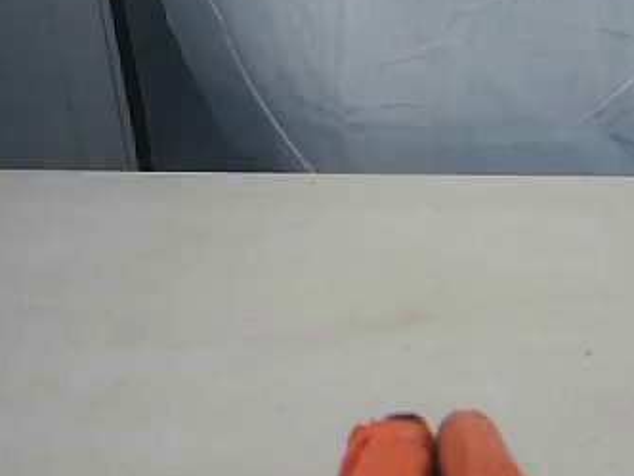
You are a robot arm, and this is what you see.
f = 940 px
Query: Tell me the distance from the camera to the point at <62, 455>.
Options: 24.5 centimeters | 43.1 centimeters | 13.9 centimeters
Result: 43.1 centimeters
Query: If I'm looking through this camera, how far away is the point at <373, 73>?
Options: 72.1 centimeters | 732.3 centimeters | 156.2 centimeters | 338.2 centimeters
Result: 72.1 centimeters
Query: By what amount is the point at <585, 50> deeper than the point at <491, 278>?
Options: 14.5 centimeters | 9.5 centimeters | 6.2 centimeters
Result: 14.5 centimeters
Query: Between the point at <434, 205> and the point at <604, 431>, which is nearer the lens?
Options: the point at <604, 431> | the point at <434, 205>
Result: the point at <604, 431>
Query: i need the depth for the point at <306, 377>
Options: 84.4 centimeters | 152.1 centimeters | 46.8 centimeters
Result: 46.8 centimeters
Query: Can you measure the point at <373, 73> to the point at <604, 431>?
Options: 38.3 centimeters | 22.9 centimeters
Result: 38.3 centimeters
